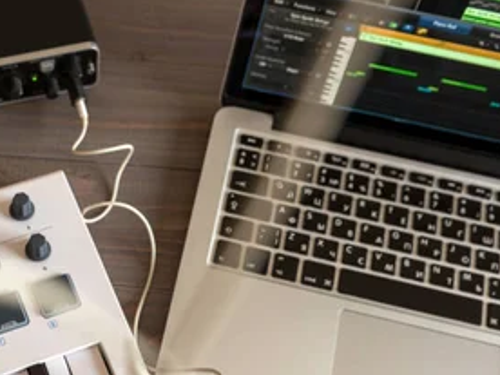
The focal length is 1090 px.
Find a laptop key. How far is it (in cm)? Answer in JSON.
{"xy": [412, 298], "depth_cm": 67.4}
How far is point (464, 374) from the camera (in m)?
0.657
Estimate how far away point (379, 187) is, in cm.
70.0
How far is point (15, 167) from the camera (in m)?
0.729
